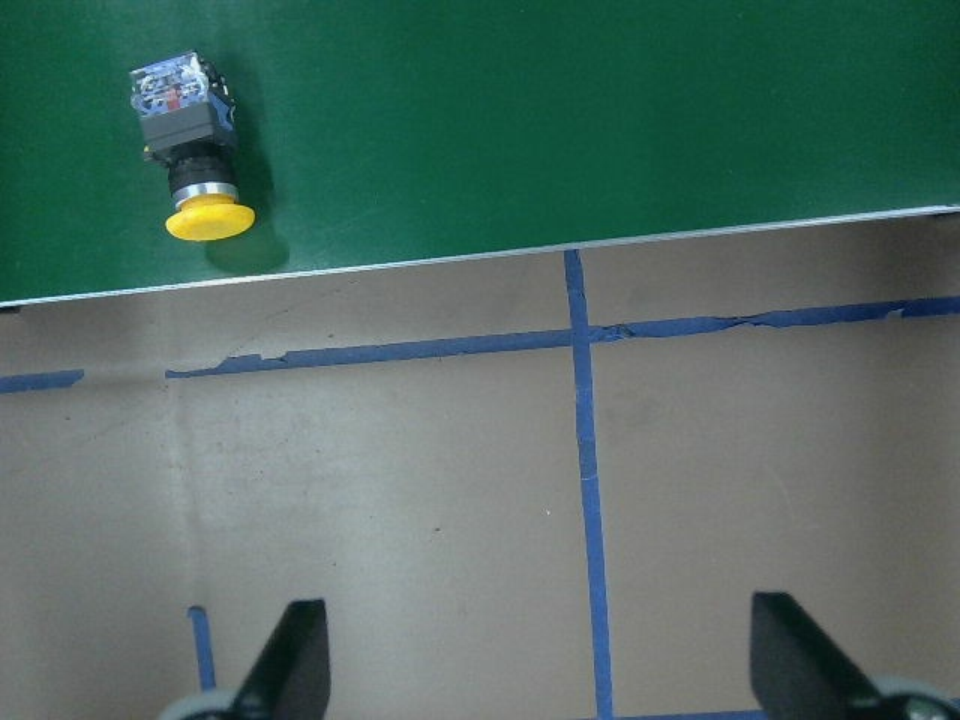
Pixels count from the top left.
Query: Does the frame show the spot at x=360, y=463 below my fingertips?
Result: No.
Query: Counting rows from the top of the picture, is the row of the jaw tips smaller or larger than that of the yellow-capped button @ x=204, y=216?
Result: Larger.
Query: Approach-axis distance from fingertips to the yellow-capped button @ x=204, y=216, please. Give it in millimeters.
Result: Approximately 163 mm.
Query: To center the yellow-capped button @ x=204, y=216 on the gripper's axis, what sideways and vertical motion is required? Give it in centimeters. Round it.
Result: 14 cm left, 11 cm up.
